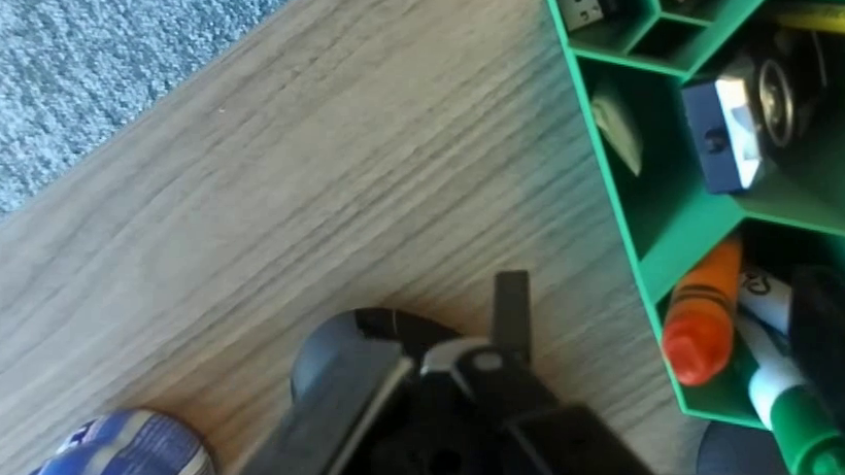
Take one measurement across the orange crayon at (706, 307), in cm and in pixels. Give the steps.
Real size ≈ 1.3 cm
Edges: (670, 304), (734, 311)
Apparent size = √((734 − 670)² + (311 − 304)²) = 64 px
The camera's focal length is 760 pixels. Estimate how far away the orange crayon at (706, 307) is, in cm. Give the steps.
Distance from the camera = focal length × real size / apparent size = 760 × 1.3 / 64 = 15.4 cm
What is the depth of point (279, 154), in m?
0.252
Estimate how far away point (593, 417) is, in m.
0.100
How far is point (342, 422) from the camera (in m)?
0.105
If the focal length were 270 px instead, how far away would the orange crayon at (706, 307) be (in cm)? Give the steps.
Distance from the camera = focal length × real size / apparent size = 270 × 1.3 / 64 = 5.5 cm
